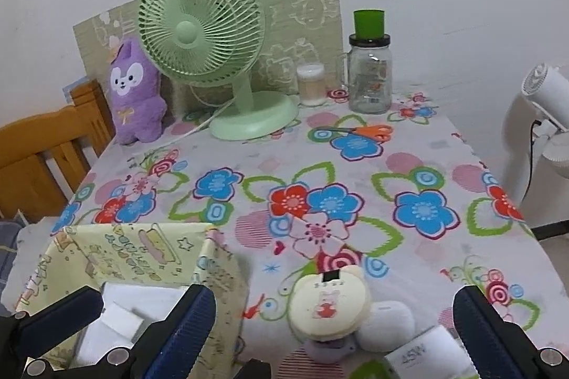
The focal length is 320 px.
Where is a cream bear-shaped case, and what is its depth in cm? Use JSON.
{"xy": [330, 304], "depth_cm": 27.0}
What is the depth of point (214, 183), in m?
0.448
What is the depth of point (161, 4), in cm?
34.3
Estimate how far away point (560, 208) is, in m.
1.071
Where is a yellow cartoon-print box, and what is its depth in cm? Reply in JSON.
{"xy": [136, 255], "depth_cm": 26.7}
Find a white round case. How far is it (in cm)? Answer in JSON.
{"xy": [386, 323], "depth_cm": 25.4}
